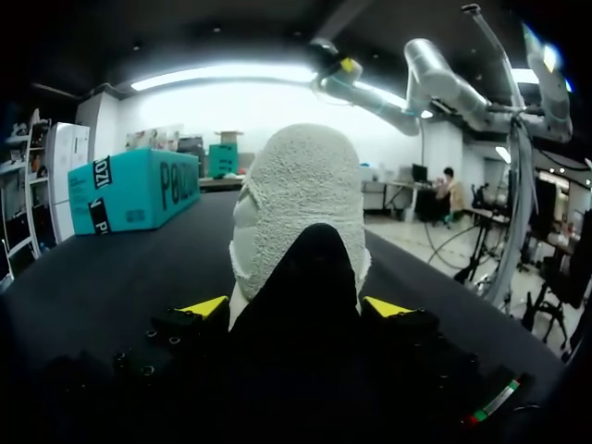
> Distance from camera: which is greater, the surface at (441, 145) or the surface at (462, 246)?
surface at (441, 145)
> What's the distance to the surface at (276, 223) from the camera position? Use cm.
8
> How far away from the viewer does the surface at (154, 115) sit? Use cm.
225
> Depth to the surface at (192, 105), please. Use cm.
242
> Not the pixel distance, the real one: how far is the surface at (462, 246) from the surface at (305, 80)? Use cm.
377
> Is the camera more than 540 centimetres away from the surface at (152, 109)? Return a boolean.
False
